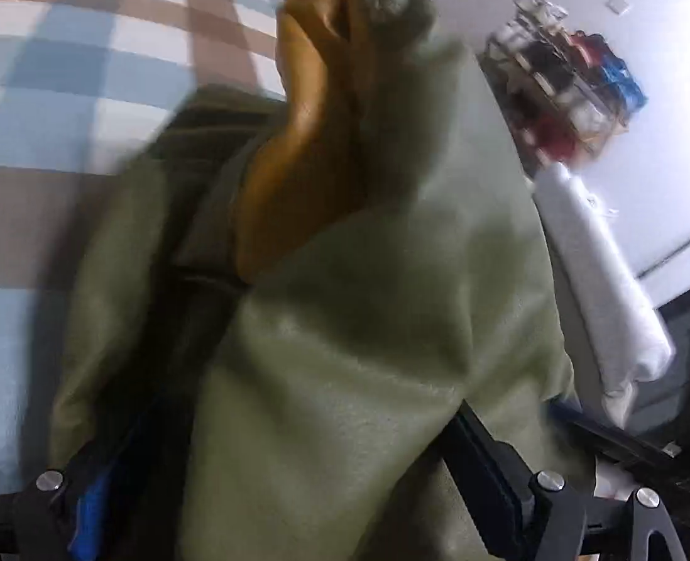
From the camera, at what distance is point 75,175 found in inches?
5.53

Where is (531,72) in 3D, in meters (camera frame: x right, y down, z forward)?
(0.757, -0.822, 1.263)

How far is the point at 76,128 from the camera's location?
0.15m

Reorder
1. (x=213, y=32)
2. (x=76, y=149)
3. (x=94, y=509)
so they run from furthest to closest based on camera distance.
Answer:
(x=213, y=32)
(x=76, y=149)
(x=94, y=509)

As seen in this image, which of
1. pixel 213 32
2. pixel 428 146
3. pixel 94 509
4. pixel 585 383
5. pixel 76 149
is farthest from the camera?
pixel 585 383

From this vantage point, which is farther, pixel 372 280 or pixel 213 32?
pixel 213 32

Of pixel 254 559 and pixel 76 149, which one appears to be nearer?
pixel 254 559

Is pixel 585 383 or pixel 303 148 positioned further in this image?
pixel 585 383

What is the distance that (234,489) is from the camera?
0.07 meters

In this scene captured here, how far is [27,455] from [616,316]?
1.704 feet

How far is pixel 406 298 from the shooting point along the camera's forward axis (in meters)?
0.08

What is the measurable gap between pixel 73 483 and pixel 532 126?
1659 millimetres

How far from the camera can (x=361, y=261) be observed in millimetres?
84

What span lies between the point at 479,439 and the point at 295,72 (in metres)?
0.11

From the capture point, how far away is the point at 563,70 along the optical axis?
116.7cm

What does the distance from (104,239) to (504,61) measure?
5.609ft

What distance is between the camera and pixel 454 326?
87 mm

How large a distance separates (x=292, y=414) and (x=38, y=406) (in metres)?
0.09

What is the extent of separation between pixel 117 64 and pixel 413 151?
215mm

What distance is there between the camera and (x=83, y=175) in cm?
14.4

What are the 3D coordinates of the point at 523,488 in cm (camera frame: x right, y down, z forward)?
(4.1, 4.5, 7.2)

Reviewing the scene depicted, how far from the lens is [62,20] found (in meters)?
0.17

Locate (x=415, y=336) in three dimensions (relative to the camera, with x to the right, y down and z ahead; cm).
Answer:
(1.6, 1.2, 8.6)
